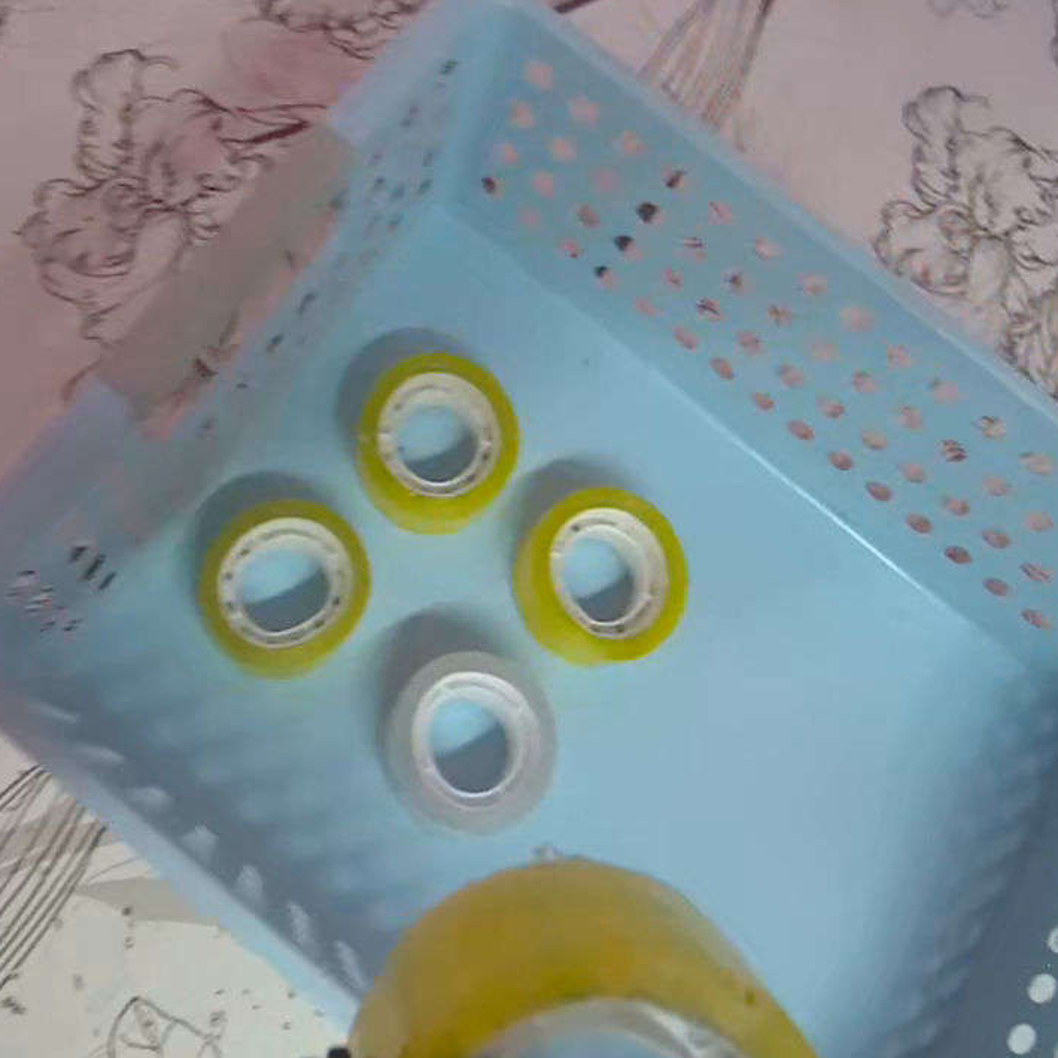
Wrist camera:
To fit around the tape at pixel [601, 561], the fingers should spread 5.2 cm.
